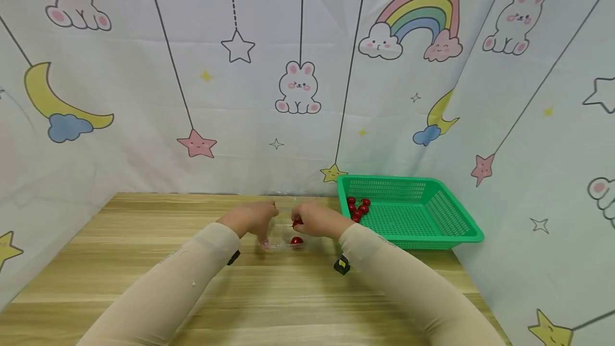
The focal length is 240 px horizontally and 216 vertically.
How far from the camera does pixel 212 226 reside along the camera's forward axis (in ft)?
1.41

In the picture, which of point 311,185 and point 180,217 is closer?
point 180,217

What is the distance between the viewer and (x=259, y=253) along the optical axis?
23.66 inches

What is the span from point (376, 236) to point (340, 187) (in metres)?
0.27

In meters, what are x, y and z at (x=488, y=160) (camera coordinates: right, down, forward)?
(0.466, -0.034, 0.619)

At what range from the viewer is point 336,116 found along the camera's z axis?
24.72 inches

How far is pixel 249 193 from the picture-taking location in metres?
0.79

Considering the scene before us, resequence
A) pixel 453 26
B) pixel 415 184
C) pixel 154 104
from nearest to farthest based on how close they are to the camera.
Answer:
pixel 453 26
pixel 154 104
pixel 415 184

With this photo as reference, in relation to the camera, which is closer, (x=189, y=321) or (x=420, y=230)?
(x=189, y=321)

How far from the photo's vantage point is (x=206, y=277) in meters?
0.39

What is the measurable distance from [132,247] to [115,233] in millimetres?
84

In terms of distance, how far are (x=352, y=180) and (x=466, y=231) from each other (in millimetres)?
341

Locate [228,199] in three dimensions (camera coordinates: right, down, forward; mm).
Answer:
(-267, 97, 760)

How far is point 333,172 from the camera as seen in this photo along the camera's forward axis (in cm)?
75.3

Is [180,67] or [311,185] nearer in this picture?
[180,67]

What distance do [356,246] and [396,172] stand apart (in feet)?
1.33

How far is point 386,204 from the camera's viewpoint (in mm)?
797

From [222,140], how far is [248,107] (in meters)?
0.13

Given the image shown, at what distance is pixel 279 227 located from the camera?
67.5 centimetres

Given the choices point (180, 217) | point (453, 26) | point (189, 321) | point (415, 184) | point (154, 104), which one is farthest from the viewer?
point (415, 184)

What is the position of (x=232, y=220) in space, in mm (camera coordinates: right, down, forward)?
(-152, 102, 453)

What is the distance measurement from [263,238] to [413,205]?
518mm

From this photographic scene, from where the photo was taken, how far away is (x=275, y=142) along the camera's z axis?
2.220 feet
